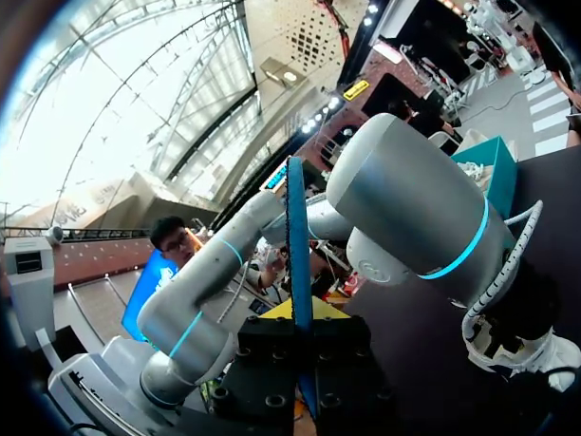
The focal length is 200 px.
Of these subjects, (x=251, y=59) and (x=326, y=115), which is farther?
(x=326, y=115)

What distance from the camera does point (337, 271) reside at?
8.592ft

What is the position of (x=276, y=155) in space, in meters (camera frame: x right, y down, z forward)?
(-0.561, -2.460, 7.586)

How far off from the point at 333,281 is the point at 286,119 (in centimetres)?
604.0

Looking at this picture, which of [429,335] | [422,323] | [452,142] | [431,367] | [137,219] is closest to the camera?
[431,367]

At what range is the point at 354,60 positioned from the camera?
14.981ft

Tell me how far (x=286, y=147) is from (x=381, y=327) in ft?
24.99

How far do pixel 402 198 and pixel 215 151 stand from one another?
7.29 metres

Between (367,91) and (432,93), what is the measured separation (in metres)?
2.76

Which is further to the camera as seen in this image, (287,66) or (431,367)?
(287,66)

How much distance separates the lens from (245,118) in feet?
21.31

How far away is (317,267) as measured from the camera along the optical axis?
2700 mm

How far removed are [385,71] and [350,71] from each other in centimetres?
117.1

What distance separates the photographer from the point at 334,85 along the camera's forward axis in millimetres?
5636

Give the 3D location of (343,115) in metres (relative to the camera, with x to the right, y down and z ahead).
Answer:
(1.799, -3.652, 6.240)

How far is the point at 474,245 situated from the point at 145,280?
170.3 centimetres

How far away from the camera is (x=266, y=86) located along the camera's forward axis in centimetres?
588.2

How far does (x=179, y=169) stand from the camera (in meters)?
5.73

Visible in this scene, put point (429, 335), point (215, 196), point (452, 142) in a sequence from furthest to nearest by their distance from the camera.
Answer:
point (215, 196), point (452, 142), point (429, 335)

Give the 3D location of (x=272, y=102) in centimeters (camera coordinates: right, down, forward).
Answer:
(-68.4, -409.6, 621.8)

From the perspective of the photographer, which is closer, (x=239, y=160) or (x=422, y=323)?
(x=422, y=323)

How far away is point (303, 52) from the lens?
451.7 cm

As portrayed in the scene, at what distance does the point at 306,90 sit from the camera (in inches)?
229.54
